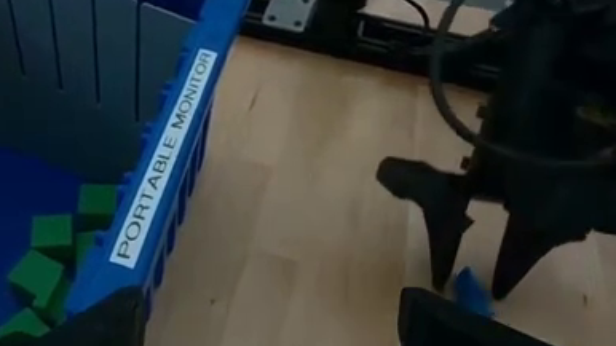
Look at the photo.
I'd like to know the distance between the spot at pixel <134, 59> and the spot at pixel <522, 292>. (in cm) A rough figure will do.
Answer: 36cm
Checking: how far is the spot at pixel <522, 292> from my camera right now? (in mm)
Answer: It's roughly 453mm from the lens.
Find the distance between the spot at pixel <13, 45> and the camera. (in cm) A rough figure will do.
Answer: 35cm or so.
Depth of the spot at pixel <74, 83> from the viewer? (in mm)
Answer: It's roughly 361mm from the lens.
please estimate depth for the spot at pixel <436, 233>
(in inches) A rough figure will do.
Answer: I'd say 16in.
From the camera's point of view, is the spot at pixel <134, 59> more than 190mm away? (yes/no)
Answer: yes
